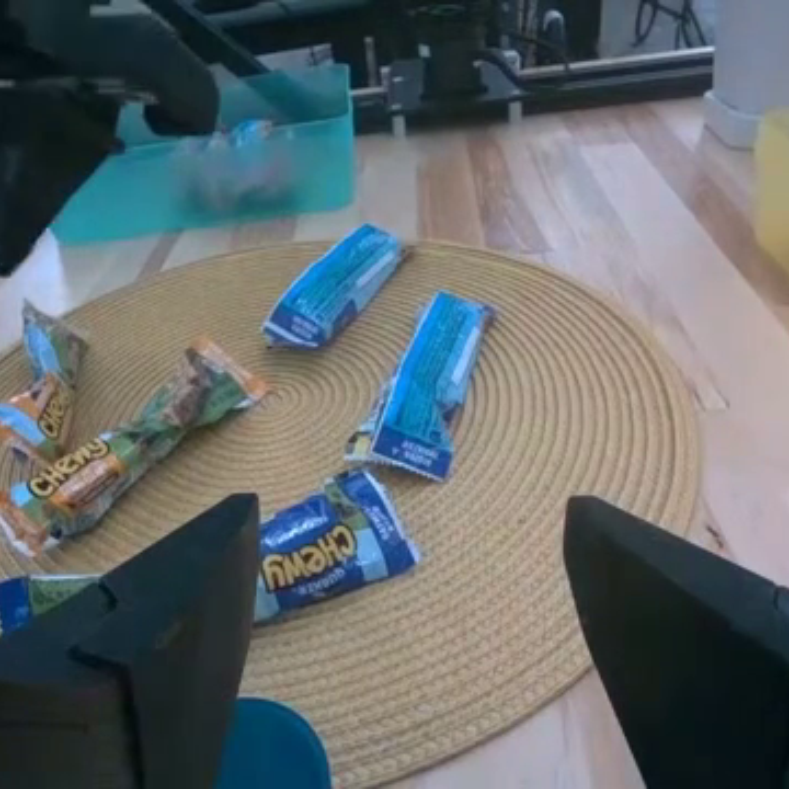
Q: Please report the left/right offset of the unsorted Granola Bars @ (424, 378) from the gripper.
A: 2.2 cm to the right
Q: From the fingertips, how far forward (along the gripper axis) is the unsorted Granola Bars @ (424, 378)?
A: ~19.6 cm
